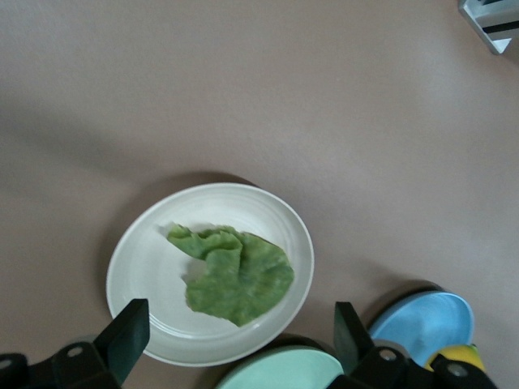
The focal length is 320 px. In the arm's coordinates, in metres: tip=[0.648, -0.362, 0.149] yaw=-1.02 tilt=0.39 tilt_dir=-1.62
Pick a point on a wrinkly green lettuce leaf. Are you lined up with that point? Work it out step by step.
Wrinkly green lettuce leaf: pixel (240, 276)
Spot straight below the gripper: (201, 222)
Gap right in the image ≈ 0.032 m
Gap up in the image ≈ -0.060 m
Image right, in the arm's axes = (cos(yaw), sin(yaw)) = (cos(-1.02), sin(-1.02)) = (0.523, -0.852)
Image up, in the arm's axes = (-sin(yaw), cos(yaw)) = (0.852, 0.523)
Move = gap right * image right + gap up * image up = 0.032 * (0.523, -0.852) + (-0.060) * (0.852, 0.523) = (-0.034, -0.059) m
Goal = tip + move = (0.648, -0.362) + (-0.034, -0.059) = (0.614, -0.421) m
Distance to move = sqrt((-0.034)^2 + (-0.059)^2) = 0.068 m
Lined up (within 0.02 m)? 0.068 >= 0.02, so no
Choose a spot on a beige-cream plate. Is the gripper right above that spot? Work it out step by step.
Beige-cream plate: pixel (138, 252)
Spot straight below the gripper: (201, 222)
Gap right in the image ≈ -0.058 m
Gap up in the image ≈ -0.017 m
Image right, in the arm's axes = (cos(yaw), sin(yaw)) = (cos(-1.02), sin(-1.02)) = (0.523, -0.852)
Image up, in the arm's axes = (-sin(yaw), cos(yaw)) = (0.852, 0.523)
Move = gap right * image right + gap up * image up = -0.058 * (0.523, -0.852) + (-0.017) * (0.852, 0.523) = (-0.045, 0.041) m
Goal = tip + move = (0.648, -0.362) + (-0.045, 0.041) = (0.603, -0.321) m
Distance to move = sqrt((-0.045)^2 + 0.041^2) = 0.061 m
Lined up (within 0.02 m)? 0.061 >= 0.02, so no
